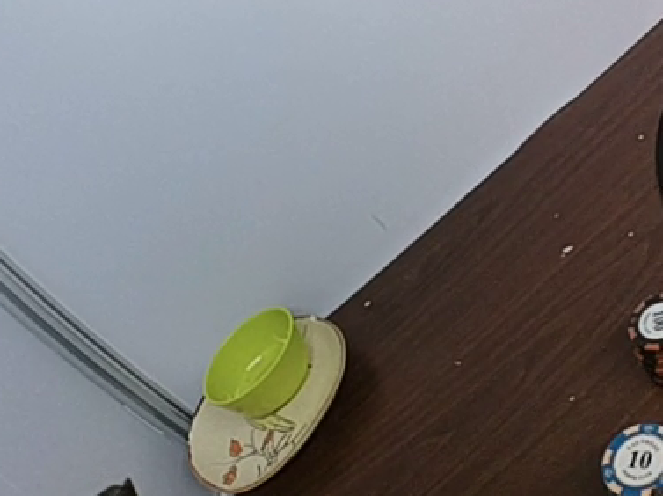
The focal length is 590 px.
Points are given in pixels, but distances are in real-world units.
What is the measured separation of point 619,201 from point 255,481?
0.38m

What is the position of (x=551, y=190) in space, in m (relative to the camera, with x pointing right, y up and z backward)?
(0.203, 0.052, -0.520)

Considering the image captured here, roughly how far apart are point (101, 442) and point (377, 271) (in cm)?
33.5

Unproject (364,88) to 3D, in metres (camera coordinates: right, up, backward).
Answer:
(0.031, 0.154, -0.561)

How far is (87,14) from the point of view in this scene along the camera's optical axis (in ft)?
1.57

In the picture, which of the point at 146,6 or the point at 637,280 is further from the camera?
the point at 146,6

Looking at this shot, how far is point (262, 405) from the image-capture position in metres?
0.52

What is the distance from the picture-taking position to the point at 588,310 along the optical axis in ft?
1.29

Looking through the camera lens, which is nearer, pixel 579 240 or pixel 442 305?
pixel 579 240

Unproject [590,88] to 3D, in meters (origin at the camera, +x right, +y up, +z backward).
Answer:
(0.284, 0.175, -0.593)

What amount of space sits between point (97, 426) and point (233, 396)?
138mm

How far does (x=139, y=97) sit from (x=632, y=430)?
1.561ft

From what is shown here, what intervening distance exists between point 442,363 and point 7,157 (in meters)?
0.44

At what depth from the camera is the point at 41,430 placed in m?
0.45

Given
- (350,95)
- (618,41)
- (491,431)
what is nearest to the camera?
(491,431)

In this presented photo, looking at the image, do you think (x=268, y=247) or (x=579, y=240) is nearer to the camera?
(x=579, y=240)

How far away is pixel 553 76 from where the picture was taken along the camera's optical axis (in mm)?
597

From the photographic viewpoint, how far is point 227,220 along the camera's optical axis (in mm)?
579

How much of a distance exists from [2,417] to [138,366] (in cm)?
20.1

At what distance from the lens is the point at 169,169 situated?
548 millimetres

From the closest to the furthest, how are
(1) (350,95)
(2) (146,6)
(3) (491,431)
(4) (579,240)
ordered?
(3) (491,431)
(4) (579,240)
(2) (146,6)
(1) (350,95)

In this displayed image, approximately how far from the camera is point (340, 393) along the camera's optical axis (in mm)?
520

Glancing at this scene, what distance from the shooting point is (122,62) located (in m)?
0.50
